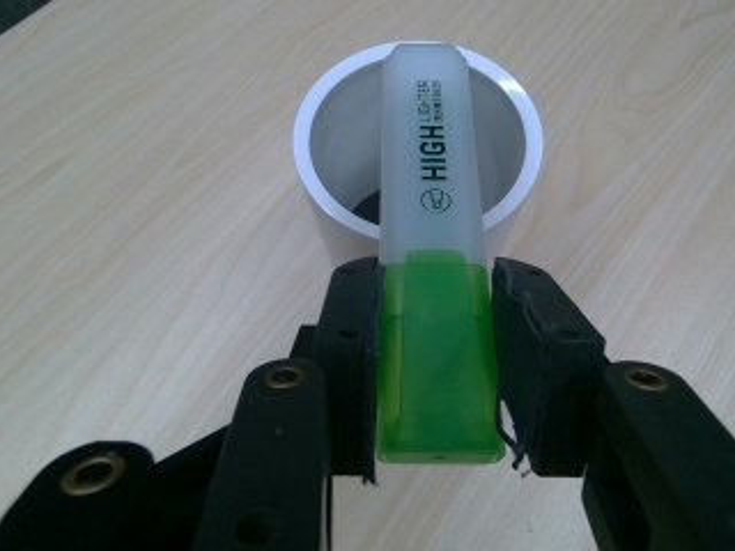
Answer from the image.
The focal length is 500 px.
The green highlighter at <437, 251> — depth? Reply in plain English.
About 9.2 cm.

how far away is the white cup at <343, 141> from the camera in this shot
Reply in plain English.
That's 20.5 cm.

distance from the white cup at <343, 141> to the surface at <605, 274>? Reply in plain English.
It's about 14.8 cm.

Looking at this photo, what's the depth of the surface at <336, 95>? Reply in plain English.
Roughly 18.6 cm from the viewpoint.

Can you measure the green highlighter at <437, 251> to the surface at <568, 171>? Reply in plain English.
Roughly 21.3 cm in a straight line.

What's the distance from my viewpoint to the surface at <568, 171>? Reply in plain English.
The camera is 27.3 cm from the surface at <568, 171>.

